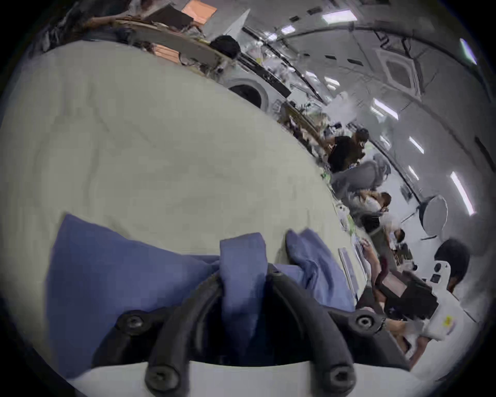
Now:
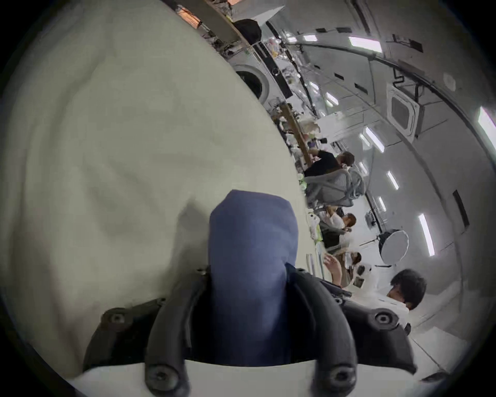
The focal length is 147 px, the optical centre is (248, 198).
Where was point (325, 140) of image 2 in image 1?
[339, 125]
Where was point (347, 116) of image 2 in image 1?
[352, 93]
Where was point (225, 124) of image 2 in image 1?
[224, 151]
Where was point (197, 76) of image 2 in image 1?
[187, 115]
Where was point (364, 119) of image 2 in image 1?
[369, 91]
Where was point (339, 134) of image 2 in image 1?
[351, 114]
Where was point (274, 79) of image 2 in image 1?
[269, 83]
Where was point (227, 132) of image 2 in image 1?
[227, 159]
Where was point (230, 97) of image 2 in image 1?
[226, 121]
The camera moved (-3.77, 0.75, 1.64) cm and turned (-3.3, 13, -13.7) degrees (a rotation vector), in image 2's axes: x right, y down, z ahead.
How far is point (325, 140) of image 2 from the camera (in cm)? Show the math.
In image 1: (339, 125)
Lens distortion: too large to triangulate
Depth by eye ≈ 388.4 cm
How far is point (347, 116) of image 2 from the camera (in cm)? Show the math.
In image 1: (352, 93)
Lens distortion: too large to triangulate
Depth by eye ≈ 491.1 cm
